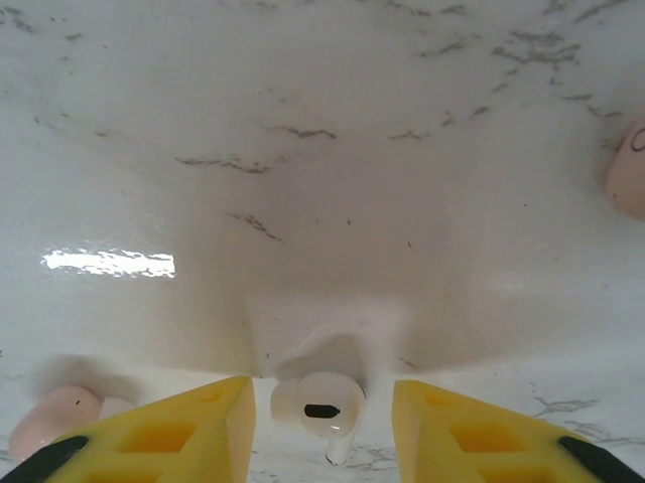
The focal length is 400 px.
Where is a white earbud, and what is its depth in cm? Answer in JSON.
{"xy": [320, 403], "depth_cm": 8.7}
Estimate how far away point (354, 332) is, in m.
0.094
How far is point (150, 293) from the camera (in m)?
0.087
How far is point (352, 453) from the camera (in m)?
0.115
